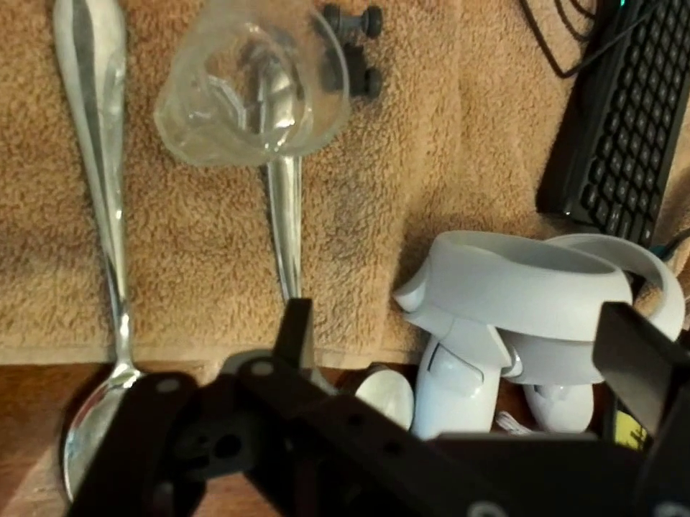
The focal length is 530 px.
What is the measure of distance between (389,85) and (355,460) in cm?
19.5

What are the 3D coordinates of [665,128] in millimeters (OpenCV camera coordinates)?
(247, -101, 405)

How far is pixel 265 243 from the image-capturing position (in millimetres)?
223

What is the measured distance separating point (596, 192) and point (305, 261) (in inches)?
8.08

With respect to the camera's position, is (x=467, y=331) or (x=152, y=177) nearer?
(x=152, y=177)

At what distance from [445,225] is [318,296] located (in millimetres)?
92

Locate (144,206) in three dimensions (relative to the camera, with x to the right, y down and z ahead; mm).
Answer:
(-73, -19, 192)

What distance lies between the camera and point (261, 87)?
206 millimetres

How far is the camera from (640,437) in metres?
0.388

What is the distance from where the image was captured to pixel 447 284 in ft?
0.771

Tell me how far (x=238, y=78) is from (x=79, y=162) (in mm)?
65

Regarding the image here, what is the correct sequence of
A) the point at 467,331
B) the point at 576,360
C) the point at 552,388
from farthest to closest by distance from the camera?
the point at 552,388 > the point at 576,360 > the point at 467,331

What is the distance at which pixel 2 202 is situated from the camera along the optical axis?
166 millimetres

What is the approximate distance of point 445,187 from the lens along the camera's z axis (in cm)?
27.7

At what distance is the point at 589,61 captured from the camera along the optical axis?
352mm

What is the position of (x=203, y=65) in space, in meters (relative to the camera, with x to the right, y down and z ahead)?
(-0.052, -0.071, 0.194)

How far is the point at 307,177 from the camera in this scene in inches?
9.30

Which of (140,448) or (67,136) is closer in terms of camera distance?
(140,448)

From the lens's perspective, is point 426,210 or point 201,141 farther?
point 426,210

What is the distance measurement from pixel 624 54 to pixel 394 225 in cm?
23.9

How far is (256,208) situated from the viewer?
0.218m

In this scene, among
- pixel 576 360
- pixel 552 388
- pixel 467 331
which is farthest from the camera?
pixel 552 388

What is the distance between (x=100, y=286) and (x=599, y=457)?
16.2 centimetres
